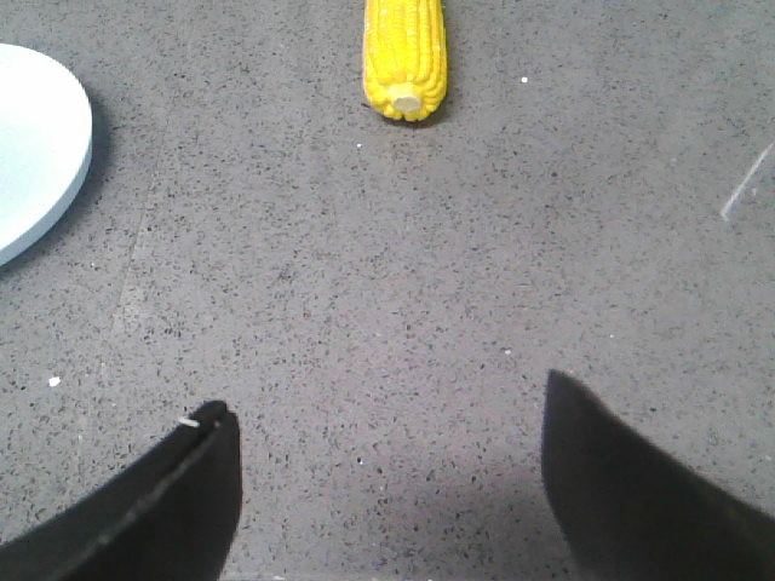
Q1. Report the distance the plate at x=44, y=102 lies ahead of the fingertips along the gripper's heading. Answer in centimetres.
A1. 28.8 cm

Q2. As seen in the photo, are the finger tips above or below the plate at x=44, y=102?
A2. below

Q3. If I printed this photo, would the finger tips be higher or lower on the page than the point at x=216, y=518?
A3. higher

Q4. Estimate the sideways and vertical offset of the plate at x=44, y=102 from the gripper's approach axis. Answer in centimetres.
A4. left 21.6 cm; up 4.1 cm

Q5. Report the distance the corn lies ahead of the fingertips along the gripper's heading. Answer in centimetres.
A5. 27.8 cm

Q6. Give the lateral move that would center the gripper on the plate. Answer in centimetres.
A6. left 21.6 cm

